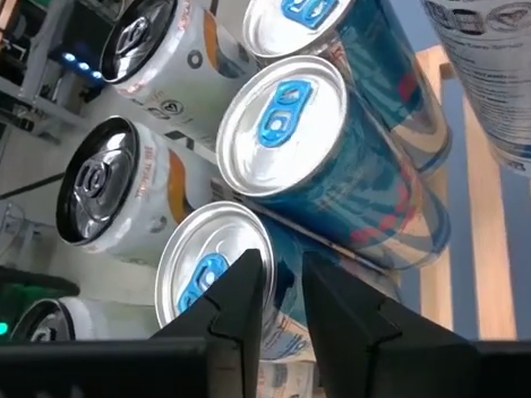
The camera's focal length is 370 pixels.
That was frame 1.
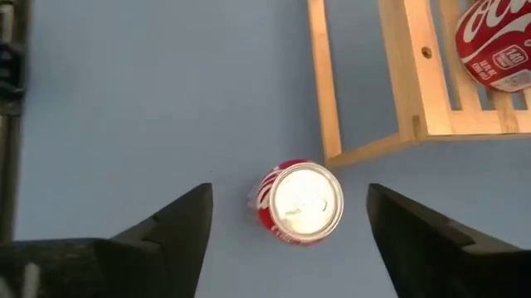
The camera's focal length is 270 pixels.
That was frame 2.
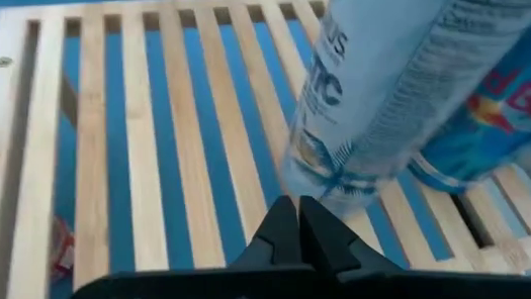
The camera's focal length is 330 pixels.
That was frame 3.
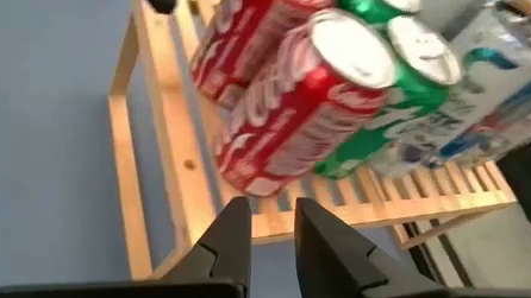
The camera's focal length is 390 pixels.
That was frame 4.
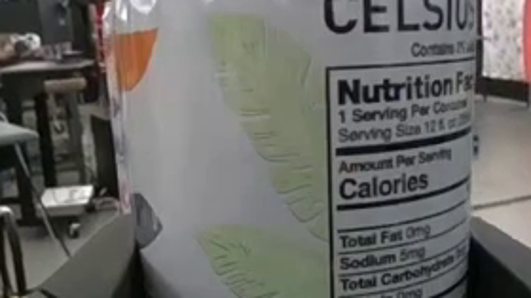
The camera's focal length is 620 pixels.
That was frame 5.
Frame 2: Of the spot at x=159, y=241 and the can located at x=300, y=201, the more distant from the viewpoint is the can located at x=300, y=201.
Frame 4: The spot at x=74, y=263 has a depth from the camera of 33.4 centimetres.
